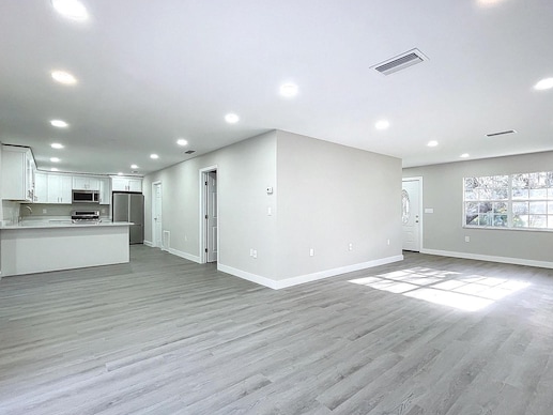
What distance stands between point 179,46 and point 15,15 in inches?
39.5

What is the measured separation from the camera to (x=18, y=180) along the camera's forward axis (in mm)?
6042

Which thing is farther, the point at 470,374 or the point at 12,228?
the point at 12,228

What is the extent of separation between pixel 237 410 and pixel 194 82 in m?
2.82

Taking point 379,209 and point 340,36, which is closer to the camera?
point 340,36

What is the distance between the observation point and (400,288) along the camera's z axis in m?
4.58

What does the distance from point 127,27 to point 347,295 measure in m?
3.91

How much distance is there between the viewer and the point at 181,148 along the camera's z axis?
6.13 meters

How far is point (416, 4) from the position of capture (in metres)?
1.76

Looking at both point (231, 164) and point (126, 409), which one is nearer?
point (126, 409)

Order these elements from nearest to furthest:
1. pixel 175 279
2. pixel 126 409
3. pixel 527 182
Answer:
pixel 126 409 < pixel 175 279 < pixel 527 182

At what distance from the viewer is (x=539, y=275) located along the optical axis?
5.34 metres

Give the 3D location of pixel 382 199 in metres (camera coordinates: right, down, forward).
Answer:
(2.45, -0.19, 6.57)

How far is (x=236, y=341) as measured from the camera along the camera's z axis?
2831mm

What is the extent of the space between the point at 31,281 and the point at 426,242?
8985mm

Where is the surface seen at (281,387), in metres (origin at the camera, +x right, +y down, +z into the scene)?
(0.04, 1.29, 2.09)

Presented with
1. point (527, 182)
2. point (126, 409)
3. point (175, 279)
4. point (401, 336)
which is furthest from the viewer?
point (527, 182)

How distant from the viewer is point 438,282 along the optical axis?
4.87 meters

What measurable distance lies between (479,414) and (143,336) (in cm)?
288

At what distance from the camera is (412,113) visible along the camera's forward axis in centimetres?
378

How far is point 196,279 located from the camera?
5.37 metres

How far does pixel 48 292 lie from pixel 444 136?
22.6 feet

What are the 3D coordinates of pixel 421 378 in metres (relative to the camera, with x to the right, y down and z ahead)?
(1.11, 1.29, 2.17)
